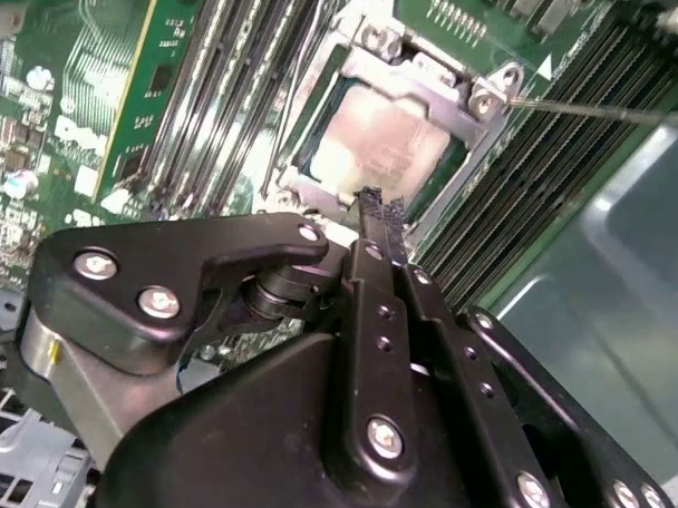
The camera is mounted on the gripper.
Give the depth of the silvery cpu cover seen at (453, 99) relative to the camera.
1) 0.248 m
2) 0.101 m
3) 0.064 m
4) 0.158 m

4

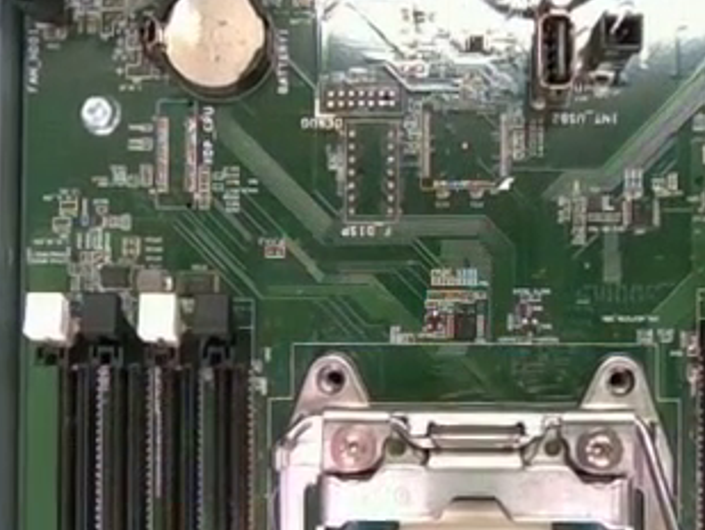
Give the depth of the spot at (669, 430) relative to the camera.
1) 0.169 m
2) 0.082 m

1

